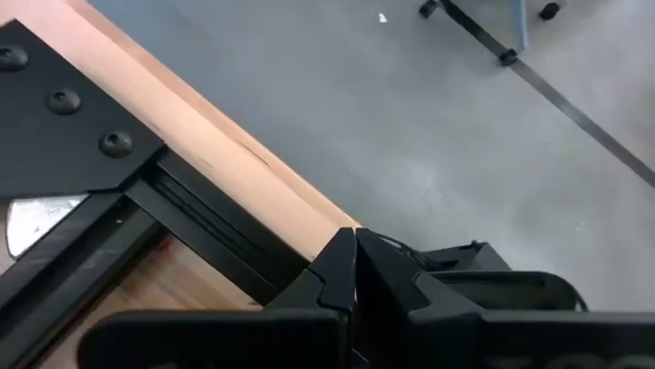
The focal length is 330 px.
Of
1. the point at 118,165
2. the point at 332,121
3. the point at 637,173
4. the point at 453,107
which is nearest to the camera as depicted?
the point at 118,165

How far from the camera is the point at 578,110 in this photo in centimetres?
122.9

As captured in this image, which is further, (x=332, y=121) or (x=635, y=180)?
(x=635, y=180)

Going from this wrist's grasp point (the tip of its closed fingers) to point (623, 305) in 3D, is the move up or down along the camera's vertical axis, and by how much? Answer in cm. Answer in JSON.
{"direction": "down", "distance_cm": 35.7}

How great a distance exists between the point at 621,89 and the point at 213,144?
1.736 metres

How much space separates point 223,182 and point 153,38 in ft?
3.036

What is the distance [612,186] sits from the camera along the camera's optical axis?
115.9cm

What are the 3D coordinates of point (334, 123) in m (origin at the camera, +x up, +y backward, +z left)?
(0.184, -0.944, -0.011)

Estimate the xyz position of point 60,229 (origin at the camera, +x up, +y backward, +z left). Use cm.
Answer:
(-1.1, -9.2, 7.6)

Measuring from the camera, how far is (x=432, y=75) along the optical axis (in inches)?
42.45

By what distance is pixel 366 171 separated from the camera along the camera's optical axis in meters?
0.933

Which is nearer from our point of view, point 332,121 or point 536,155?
point 332,121

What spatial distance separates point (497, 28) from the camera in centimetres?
123.5

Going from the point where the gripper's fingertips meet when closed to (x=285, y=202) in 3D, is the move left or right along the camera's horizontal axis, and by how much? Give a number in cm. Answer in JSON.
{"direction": "left", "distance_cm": 2.8}

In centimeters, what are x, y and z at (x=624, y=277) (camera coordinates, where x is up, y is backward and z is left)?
(-29.1, -107.5, -96.5)

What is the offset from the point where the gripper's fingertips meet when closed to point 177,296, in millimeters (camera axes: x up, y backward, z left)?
(-18, -4, 63)

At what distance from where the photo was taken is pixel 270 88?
0.918 m

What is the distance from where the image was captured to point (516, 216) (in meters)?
1.034

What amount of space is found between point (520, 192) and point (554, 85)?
1.617 feet

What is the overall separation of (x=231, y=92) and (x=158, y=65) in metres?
0.805

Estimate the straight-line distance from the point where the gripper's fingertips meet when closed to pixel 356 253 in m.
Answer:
0.022

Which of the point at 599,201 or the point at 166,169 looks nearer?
the point at 166,169

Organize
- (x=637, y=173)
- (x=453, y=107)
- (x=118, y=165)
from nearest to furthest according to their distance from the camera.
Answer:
(x=118, y=165)
(x=453, y=107)
(x=637, y=173)

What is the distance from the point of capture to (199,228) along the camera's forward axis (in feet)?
0.335

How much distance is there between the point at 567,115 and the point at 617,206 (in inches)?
14.21

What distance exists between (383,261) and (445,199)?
3.153 feet

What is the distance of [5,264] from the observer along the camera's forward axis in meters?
0.091
